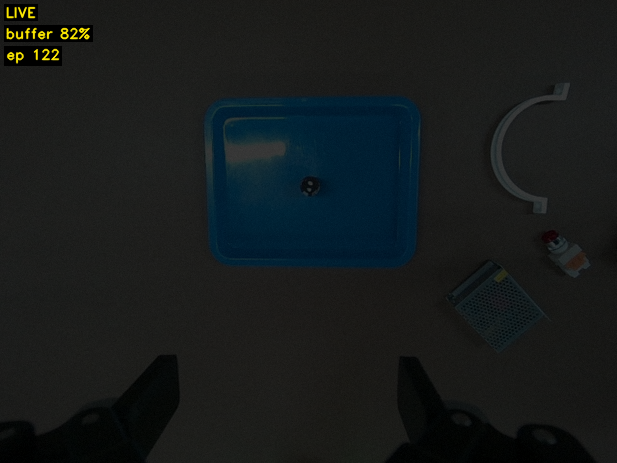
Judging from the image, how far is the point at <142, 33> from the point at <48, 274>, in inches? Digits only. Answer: 17.6
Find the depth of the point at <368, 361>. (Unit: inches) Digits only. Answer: 26.1
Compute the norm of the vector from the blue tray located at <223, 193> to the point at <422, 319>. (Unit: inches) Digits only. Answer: 15.8
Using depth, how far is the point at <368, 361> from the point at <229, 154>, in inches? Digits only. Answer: 16.9
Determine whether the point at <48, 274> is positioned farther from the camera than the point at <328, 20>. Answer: Yes
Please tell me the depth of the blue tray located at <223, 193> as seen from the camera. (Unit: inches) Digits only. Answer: 24.3
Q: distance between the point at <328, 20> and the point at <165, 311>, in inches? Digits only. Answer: 21.9
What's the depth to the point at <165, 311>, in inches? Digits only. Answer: 26.2
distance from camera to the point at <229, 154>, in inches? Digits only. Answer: 24.2
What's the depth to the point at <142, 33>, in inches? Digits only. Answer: 23.2
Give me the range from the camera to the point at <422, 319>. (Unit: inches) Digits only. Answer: 25.4
